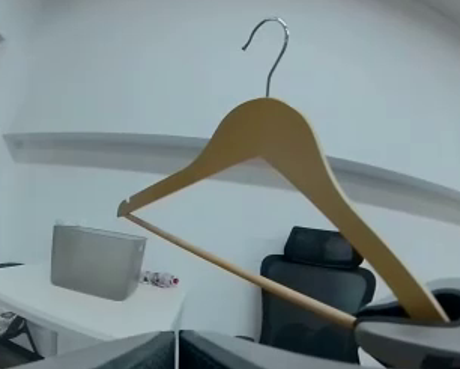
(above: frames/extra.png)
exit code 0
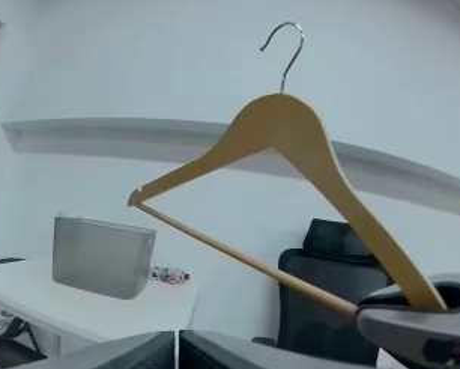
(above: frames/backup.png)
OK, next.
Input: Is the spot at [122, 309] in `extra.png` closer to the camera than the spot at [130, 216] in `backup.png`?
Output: Yes
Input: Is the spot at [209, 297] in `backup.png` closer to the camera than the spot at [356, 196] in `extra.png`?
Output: Yes
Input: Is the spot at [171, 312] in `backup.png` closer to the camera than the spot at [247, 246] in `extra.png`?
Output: Yes
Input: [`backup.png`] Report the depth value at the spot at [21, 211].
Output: 981 mm
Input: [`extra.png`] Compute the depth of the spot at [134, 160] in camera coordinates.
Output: 1130 mm
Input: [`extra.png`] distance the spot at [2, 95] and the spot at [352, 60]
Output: 2053 mm
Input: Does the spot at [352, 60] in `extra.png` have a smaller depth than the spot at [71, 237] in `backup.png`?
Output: No
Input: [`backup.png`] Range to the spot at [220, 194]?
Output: 1053 mm
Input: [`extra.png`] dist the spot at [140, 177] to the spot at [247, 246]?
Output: 648 mm
